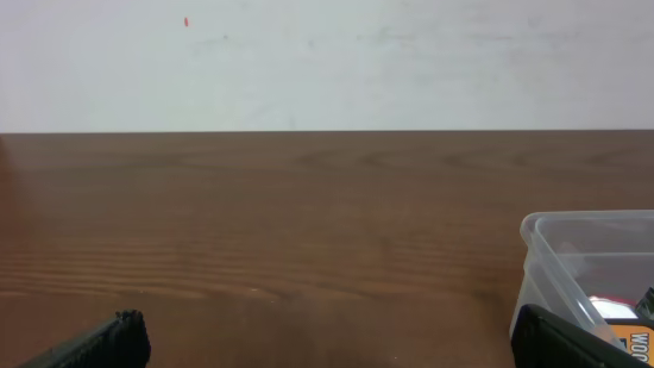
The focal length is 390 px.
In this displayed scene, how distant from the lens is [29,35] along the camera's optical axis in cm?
58.6

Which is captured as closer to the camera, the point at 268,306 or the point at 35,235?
the point at 268,306

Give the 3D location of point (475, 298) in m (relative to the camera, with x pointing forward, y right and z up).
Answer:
(0.322, 0.124, -0.096)

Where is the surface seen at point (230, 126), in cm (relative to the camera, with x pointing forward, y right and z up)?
(64.4, -16.2, 9.5)

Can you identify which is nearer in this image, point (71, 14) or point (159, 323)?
point (159, 323)

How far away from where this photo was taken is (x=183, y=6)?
554 millimetres

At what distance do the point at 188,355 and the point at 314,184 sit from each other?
0.854 feet

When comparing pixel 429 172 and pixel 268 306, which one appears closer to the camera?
pixel 268 306

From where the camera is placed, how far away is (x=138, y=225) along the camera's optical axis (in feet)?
1.381

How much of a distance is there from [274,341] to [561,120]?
56.6 centimetres

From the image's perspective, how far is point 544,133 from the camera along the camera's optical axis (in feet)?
2.003

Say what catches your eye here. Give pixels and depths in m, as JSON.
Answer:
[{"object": "white wall", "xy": [331, 47], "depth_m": 0.571}]

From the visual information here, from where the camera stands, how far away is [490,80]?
584 mm

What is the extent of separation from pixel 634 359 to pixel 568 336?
10mm

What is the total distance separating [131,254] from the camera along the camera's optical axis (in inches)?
14.92

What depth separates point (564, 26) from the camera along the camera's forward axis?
0.542m

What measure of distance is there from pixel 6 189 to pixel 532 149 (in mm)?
728

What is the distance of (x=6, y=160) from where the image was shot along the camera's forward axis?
0.577m
